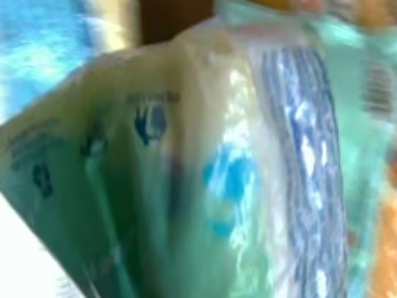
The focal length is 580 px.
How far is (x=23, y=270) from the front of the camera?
0.20 meters

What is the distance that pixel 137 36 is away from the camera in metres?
0.26

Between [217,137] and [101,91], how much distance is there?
18 millimetres

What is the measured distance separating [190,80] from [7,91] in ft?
0.44

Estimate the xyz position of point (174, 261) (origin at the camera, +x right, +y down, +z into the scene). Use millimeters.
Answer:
(-3, 15, 76)

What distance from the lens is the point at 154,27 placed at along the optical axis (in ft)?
0.86

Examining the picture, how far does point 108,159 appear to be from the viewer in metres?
0.08

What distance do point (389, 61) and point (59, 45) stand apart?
123mm

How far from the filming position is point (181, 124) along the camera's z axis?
0.248 ft

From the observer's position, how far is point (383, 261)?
24.4 centimetres

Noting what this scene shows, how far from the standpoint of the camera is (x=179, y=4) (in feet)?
0.87

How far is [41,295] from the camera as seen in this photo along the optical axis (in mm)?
205

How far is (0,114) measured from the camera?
19.6 cm

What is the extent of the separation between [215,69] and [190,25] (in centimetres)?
19.4

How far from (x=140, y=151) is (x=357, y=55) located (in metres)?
0.16

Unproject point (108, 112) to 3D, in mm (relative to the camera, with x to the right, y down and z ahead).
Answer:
(-12, -5, 79)

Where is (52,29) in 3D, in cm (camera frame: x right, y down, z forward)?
(-4.9, -4.0, 19.9)
